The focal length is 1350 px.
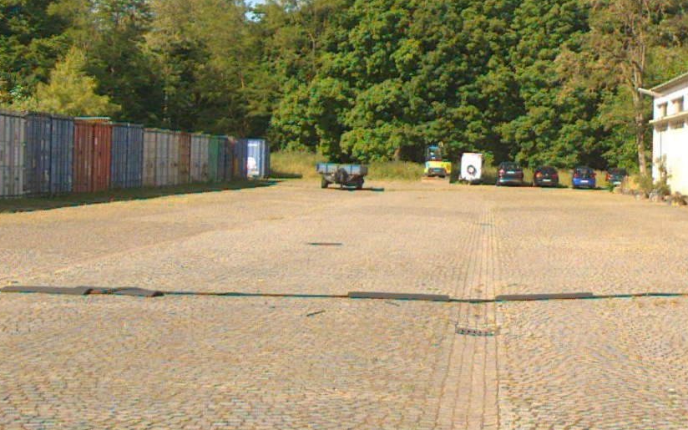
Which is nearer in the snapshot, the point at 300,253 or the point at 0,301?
the point at 0,301

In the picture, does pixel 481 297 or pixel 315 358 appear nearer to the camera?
pixel 315 358

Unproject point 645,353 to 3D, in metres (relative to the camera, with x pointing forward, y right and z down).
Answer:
(11.41, 2.57, 1.13)

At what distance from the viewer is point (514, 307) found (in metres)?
15.3

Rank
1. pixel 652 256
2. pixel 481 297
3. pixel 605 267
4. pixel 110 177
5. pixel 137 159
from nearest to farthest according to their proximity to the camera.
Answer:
1. pixel 481 297
2. pixel 605 267
3. pixel 652 256
4. pixel 110 177
5. pixel 137 159

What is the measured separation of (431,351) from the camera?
464 inches

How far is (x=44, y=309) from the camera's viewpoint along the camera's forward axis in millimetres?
14266

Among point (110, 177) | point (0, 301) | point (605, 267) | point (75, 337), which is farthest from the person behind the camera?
point (110, 177)

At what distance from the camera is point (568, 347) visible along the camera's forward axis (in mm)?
11858

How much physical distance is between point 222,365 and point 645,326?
4.83 metres

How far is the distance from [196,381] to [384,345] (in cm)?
269

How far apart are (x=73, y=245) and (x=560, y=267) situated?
8.83m

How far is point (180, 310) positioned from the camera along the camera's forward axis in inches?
558

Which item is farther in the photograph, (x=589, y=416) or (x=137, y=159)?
(x=137, y=159)

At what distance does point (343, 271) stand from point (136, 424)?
1121 cm

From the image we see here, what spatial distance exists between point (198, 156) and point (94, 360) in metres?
59.2

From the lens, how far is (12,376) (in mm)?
9606

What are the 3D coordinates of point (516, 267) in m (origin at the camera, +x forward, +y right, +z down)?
(20.76, 2.67, 0.78)

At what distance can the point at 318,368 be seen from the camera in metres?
10.4

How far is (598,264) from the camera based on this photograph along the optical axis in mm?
21303

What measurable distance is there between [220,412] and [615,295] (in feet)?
30.0

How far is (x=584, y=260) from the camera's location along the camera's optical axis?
72.6ft

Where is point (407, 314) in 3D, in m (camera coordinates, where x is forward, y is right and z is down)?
(14.57, 0.68, 1.02)
